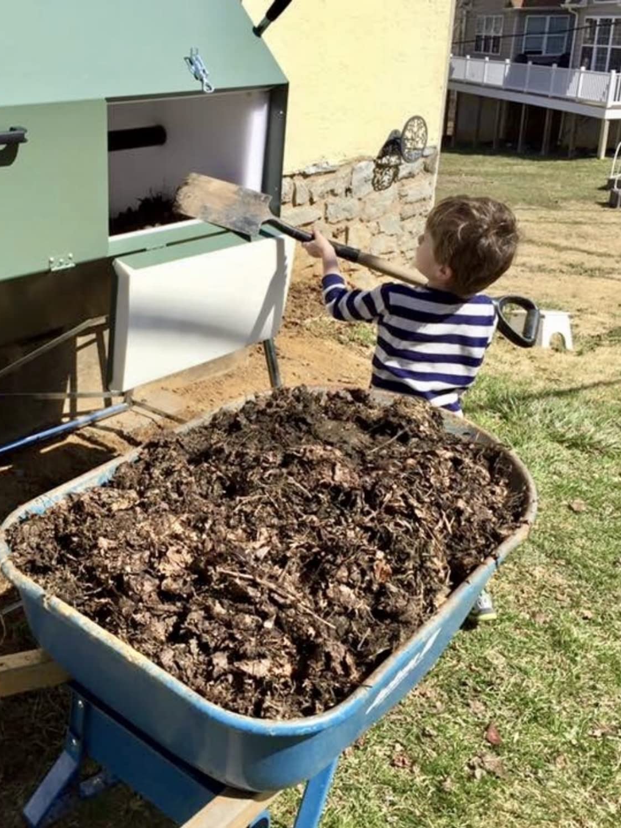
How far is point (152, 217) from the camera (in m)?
3.561
